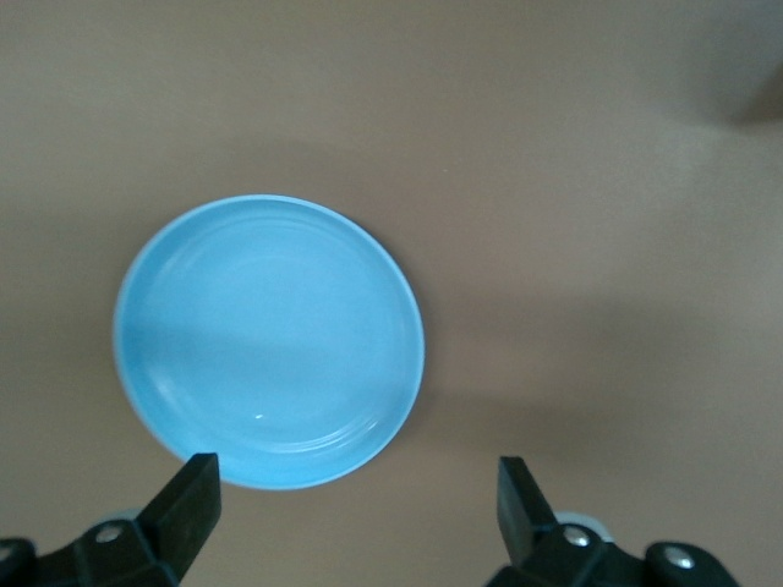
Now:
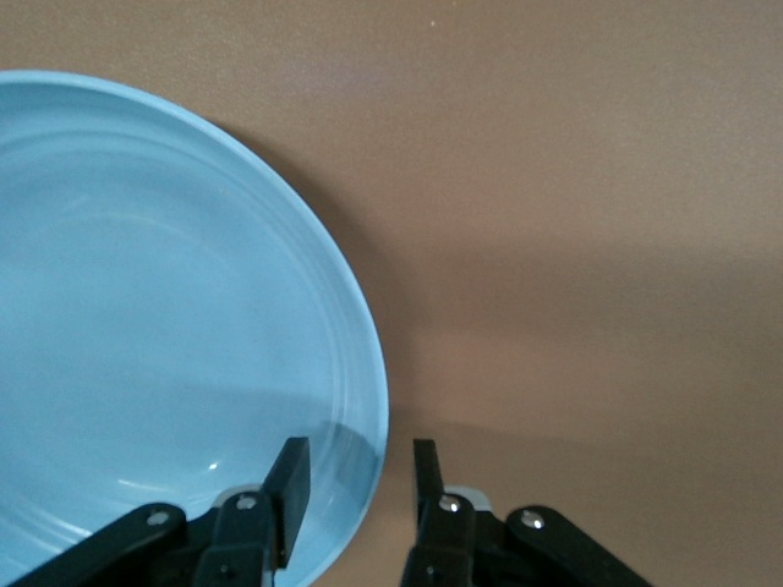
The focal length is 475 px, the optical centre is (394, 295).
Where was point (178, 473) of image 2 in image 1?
[302, 397]
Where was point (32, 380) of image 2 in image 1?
[225, 345]
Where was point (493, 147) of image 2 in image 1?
[473, 225]
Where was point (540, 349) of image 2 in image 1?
[497, 325]
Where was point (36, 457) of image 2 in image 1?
[221, 389]
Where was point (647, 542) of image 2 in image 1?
[557, 432]
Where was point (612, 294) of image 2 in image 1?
[532, 297]
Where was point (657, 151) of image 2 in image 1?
[551, 228]
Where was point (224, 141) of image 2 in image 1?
[349, 223]
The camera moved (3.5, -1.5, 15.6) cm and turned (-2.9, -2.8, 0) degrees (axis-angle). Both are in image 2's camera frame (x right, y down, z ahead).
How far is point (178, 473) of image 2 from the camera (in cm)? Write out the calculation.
In image 1: (302, 397)
Lens distortion: small
Corrected for the turn = (302, 397) rotated by (2.9, 2.8, 0) degrees = (327, 371)
Parallax in x = 327 − 178 = 149 px
Pixels from centre = 327 − 394 = -67 px
Depth = (focal length × move right − pixels from centre × move ahead) / parallax = (475 × 3.5 − (-67) × 15.6) / 149 = (1662.5 − (-1045.2)) / 149 = 2707.7 / 149 = 18.2 cm
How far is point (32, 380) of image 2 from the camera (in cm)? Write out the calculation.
In image 1: (225, 345)
Lens distortion: small
Corrected for the turn = (225, 345) rotated by (2.9, 2.8, 0) degrees = (251, 320)
Parallax in x = 251 − 32 = 219 px
Pixels from centre = 251 − 394 = -143 px
Depth = (focal length × move right − pixels from centre × move ahead) / parallax = (475 × 3.5 − (-143) × 15.6) / 219 = (1662.5 − (-2230.8)) / 219 = 3893.3 / 219 = 17.8 cm
